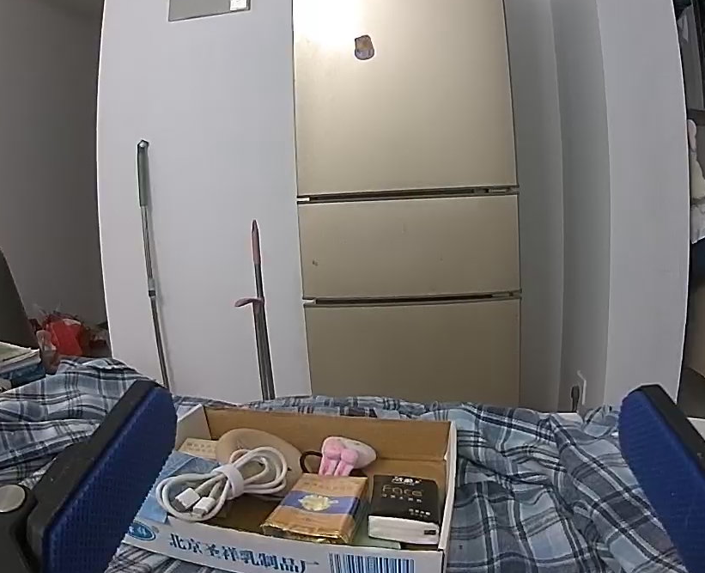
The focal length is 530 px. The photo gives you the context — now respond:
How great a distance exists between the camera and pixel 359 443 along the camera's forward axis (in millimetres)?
446

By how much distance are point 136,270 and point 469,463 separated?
1744 mm

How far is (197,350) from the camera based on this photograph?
6.284ft

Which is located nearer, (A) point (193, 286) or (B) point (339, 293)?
(B) point (339, 293)

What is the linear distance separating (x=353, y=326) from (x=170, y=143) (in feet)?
3.41

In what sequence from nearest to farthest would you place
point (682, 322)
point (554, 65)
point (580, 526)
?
1. point (580, 526)
2. point (682, 322)
3. point (554, 65)

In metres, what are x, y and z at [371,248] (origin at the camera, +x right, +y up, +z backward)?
(0.045, 0.089, -1.251)

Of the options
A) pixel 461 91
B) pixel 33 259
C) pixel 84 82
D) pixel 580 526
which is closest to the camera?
pixel 580 526

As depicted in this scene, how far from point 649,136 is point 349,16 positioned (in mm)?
833

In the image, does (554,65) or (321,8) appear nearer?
(321,8)

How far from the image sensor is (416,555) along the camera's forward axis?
270mm

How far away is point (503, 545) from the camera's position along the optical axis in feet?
1.02

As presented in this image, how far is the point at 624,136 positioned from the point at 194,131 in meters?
1.42

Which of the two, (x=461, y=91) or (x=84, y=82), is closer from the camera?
(x=461, y=91)

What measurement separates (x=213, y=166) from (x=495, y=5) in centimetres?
111.1

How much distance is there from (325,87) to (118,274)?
1.19 meters

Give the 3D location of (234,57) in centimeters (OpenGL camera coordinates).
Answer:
(-43.0, 80.0, -171.6)

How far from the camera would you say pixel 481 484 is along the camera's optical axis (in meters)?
0.40

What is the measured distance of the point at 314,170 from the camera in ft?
4.06

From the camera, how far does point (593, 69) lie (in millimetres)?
1251

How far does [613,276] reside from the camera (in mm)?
1259

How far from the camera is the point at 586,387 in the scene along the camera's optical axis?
4.846 ft

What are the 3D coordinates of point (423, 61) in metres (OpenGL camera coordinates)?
(0.164, 0.528, -1.155)
